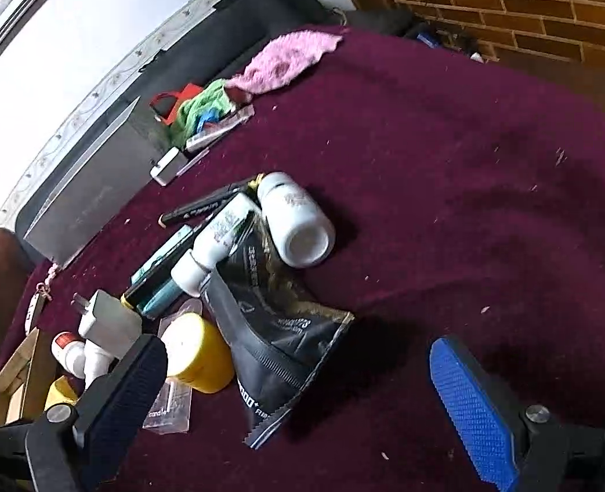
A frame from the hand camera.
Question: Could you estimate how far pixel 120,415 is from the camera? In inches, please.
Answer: 3.0 inches

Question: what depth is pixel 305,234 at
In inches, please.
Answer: 7.7 inches

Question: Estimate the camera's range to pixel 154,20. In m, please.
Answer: 1.298 meters

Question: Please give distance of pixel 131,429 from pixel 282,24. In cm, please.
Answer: 151.9 centimeters

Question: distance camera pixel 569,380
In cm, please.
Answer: 9.8 centimeters

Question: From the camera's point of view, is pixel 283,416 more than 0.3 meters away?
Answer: Nope

